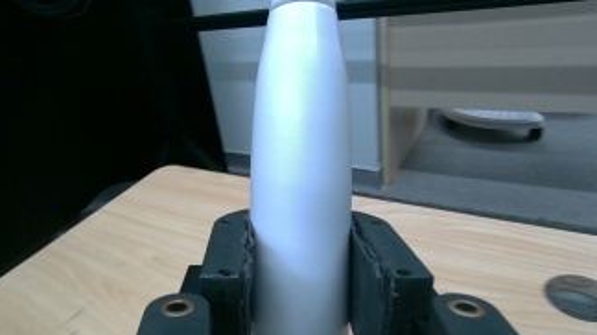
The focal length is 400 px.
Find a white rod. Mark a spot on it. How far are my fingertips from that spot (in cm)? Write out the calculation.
Where the fingertips would meet: at (296, 242), depth ≈ 11.2 cm
White rod: at (301, 161), depth ≈ 8.8 cm
Forward = object depth − fingertip depth = 8.8 − 11.2 = -2.4 cm
Right of the fingertips ≈ -0.1 cm
Down from the fingertips ≈ -1.9 cm
Total distance = √(forward² + right² + down²) = √((-2.4)² + (-0.1)² + (-1.9)²) = 3.1 cm
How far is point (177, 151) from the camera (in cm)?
138.8
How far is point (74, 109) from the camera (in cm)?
96.4
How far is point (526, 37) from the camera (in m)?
1.069
